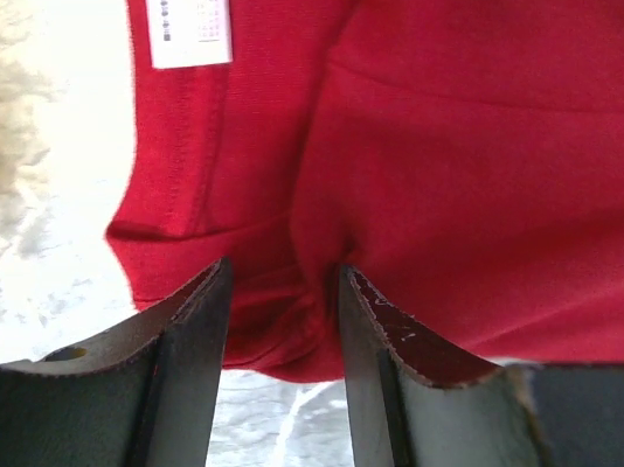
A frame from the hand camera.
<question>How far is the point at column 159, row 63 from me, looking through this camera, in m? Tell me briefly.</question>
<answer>0.110 metres or so.</answer>
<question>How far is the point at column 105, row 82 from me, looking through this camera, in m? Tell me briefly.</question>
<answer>0.130 metres or so.</answer>
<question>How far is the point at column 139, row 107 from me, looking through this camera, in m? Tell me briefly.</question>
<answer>0.130 metres or so.</answer>
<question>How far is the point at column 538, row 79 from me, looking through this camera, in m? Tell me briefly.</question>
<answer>0.119 metres or so.</answer>
